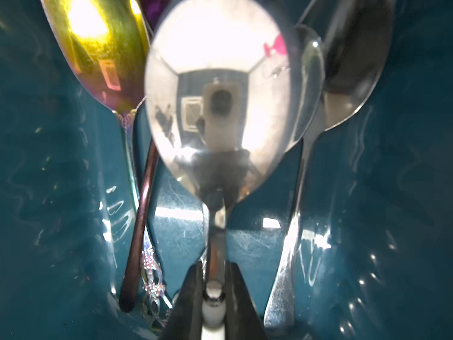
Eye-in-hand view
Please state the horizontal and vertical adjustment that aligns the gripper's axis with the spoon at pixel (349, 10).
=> 46 mm right, 99 mm up
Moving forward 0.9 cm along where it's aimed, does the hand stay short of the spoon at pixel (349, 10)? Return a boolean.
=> true
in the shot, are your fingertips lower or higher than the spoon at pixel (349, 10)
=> lower
